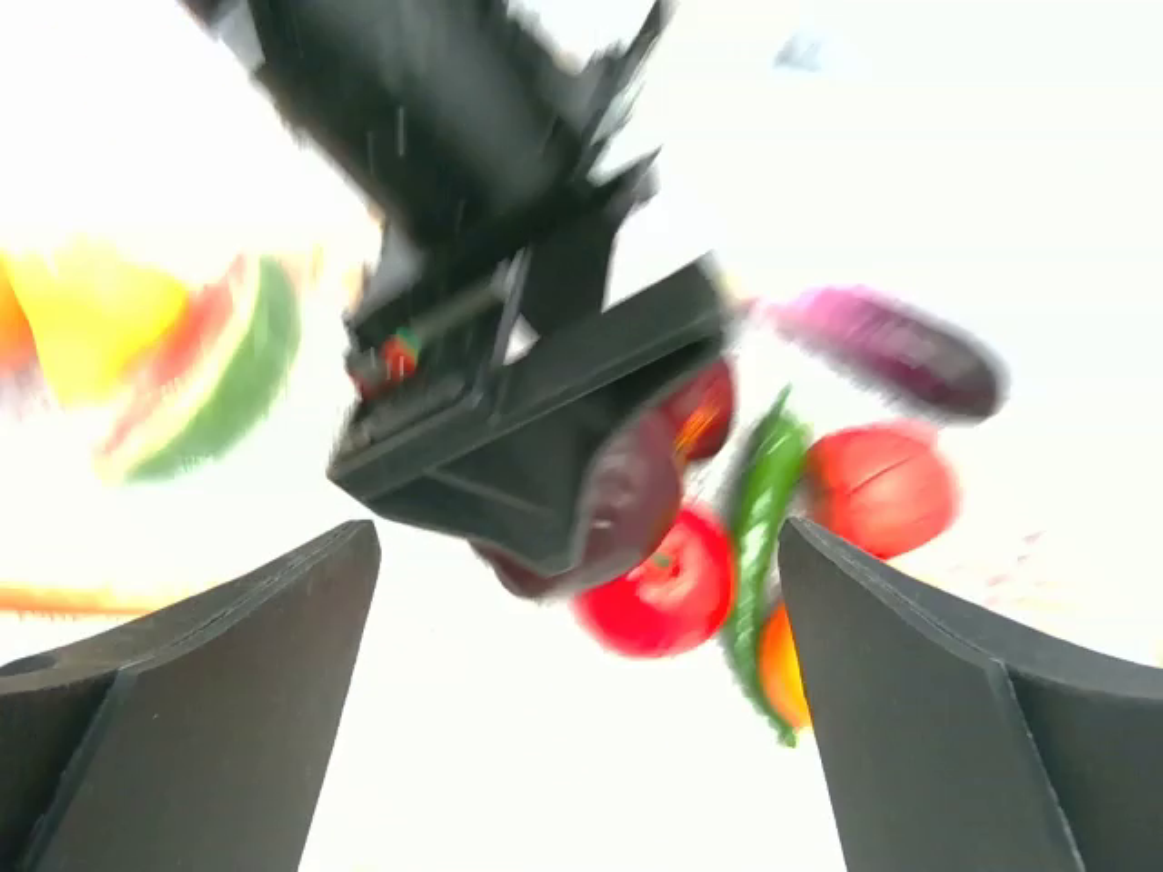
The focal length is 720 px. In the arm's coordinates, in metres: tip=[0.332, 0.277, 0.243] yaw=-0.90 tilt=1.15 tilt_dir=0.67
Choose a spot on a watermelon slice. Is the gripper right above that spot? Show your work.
Watermelon slice: at (208, 386)
Spot straight below the gripper: (573, 567)
Error right in the picture ≈ -0.178 m
Error up in the picture ≈ 0.096 m
Picture right, in the arm's axes = (cos(yaw), sin(yaw)) = (cos(-0.90), sin(-0.90)) = (0.622, -0.783)
Picture up, in the arm's axes = (-sin(yaw), cos(yaw)) = (0.783, 0.622)
Move = error right × picture right + error up × picture up = -0.178 × (0.622, -0.783) + 0.096 × (0.783, 0.622) = (-0.036, 0.199) m
Target = tip + move = (0.332, 0.277) + (-0.036, 0.199) = (0.296, 0.476) m
Length of the move = √((-0.036)² + 0.199²) = 0.202 m
Lined up (within 0.02 m)? 0.202 ≥ 0.02, so no
